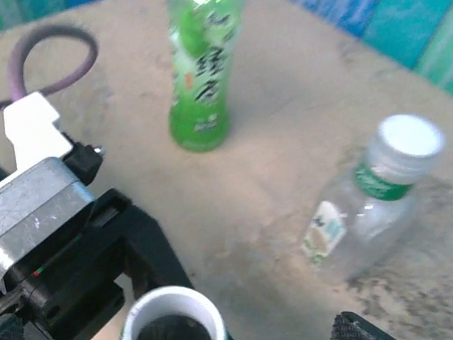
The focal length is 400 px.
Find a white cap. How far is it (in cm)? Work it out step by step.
Pixel: (408, 142)
Edge pixels: (388, 181), (420, 117)
Span in the image = √((420 - 388)² + (181 - 117)²) = 72 px
Physical span ≈ 4.6 cm
Depth = focal length × physical span / span in the image = 400 × 4.6 / 72 = 25.6 cm
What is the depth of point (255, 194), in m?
0.422
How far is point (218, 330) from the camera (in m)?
0.138
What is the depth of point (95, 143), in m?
0.465
